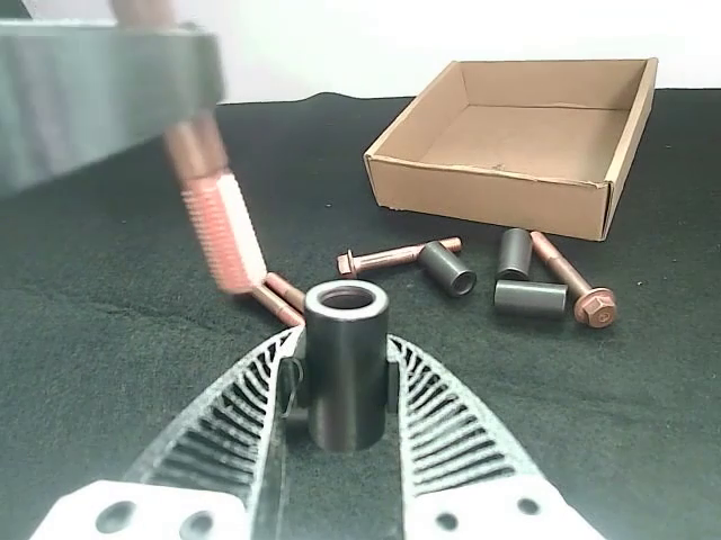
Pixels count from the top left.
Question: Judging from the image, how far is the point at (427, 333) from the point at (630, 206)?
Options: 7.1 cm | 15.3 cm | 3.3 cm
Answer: 15.3 cm

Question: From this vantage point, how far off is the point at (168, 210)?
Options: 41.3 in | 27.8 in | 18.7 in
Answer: 18.7 in

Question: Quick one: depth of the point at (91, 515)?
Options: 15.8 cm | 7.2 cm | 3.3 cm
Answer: 7.2 cm

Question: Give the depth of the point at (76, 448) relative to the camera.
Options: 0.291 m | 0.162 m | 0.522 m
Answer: 0.291 m

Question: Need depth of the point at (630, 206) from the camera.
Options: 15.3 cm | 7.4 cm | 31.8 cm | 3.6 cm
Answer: 31.8 cm

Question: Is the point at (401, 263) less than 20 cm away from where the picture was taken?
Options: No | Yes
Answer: No

